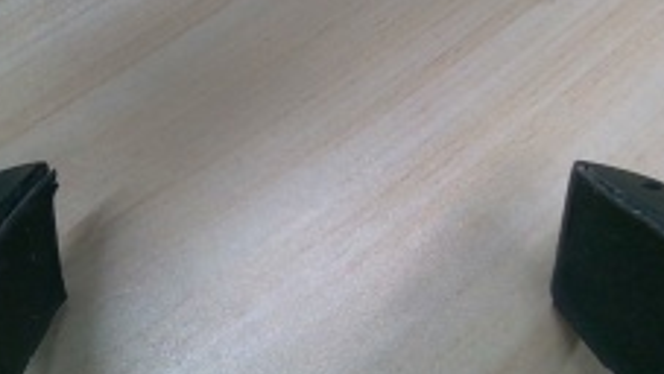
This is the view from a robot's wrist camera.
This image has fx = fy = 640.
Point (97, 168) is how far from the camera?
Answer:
about 4.3 in
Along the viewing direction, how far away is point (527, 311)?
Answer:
about 4.3 in
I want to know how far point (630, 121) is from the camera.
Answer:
about 5.0 in
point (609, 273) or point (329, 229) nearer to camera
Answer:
point (609, 273)
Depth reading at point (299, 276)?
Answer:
about 4.2 in
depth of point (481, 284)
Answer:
about 4.3 in
